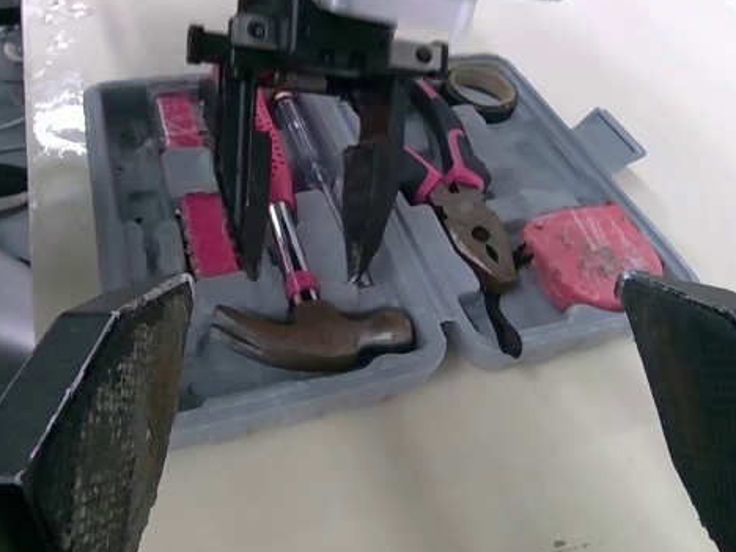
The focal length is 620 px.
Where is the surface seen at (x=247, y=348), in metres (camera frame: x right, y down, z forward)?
(-0.044, 0.026, 0.225)

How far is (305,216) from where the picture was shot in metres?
0.273

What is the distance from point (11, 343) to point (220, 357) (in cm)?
23.7

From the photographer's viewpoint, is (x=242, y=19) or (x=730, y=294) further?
(x=242, y=19)

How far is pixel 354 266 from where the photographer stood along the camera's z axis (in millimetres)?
250

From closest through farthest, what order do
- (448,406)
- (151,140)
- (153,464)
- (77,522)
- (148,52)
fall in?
(77,522)
(153,464)
(448,406)
(151,140)
(148,52)

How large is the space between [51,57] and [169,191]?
6.23 inches

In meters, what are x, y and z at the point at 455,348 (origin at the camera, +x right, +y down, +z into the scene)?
(0.035, 0.029, 0.251)

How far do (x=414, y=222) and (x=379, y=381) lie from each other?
0.082 m

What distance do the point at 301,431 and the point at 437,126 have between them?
0.178 meters

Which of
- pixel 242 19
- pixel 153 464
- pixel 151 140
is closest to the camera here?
pixel 153 464

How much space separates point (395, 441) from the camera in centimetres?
22.5

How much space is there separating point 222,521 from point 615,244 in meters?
0.202

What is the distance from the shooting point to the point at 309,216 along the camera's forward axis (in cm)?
27.3

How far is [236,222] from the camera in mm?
231

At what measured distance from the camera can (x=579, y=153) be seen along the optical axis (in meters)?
0.321

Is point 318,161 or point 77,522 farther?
point 318,161

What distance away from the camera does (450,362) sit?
0.248 meters

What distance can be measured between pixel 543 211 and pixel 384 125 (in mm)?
110

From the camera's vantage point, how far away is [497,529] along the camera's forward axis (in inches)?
8.32

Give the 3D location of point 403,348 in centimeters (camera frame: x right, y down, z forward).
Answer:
(1.3, 2.8, 23.7)

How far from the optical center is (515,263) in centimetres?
27.6

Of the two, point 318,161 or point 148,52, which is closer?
point 318,161
